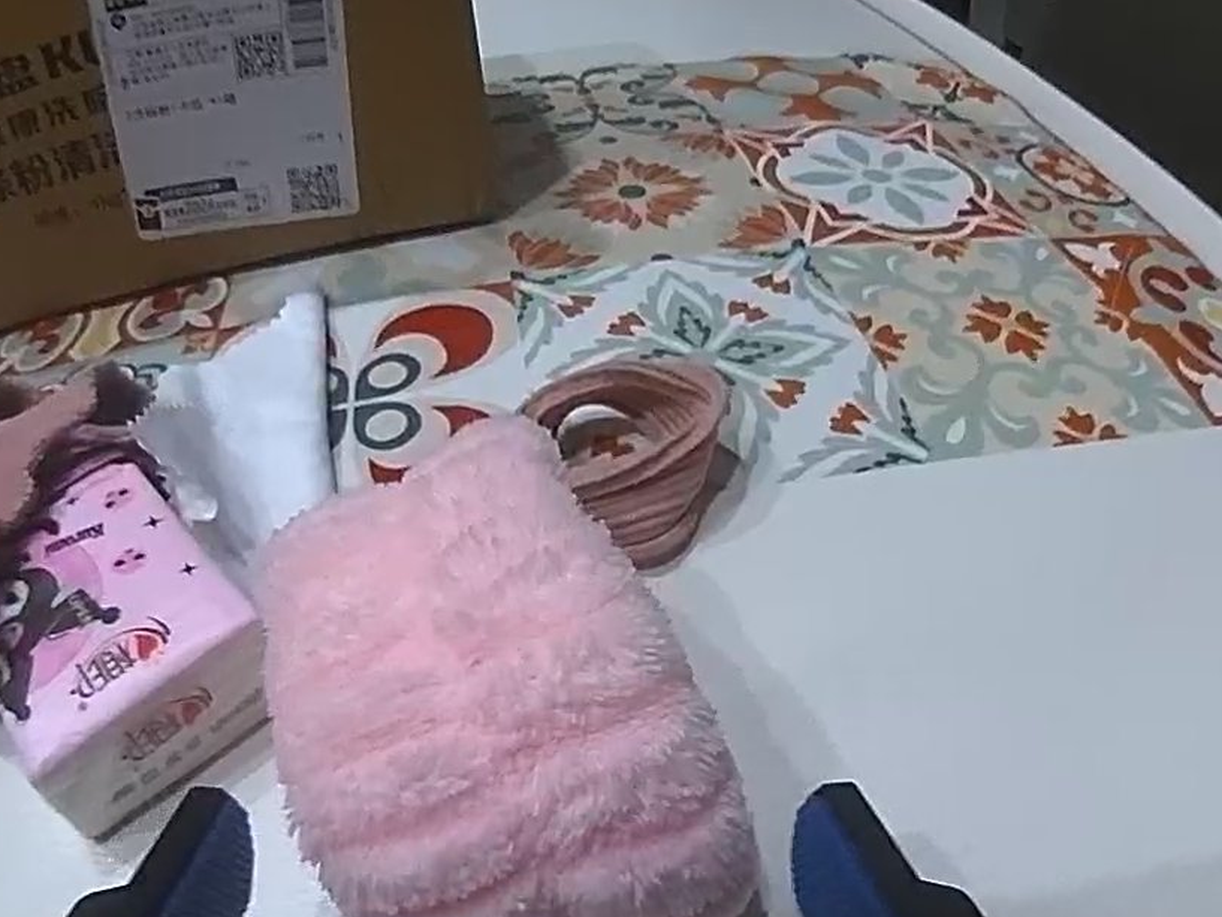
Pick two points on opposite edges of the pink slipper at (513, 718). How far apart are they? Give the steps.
Real size ~ 5.1 cm
Edge pixels: (292, 823), (676, 641)
Apparent size = sqrt((676 - 292)**2 + (823 - 641)**2) = 425 px
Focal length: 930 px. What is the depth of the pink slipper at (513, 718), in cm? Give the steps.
Distance = focal length * real size / apparent size = 930 * 5.1 / 425 = 11.2 cm
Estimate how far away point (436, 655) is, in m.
0.11
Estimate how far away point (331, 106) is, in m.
0.25
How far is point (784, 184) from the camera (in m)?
0.29
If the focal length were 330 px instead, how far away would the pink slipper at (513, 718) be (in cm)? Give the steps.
Distance = focal length * real size / apparent size = 330 * 5.1 / 425 = 4.0 cm
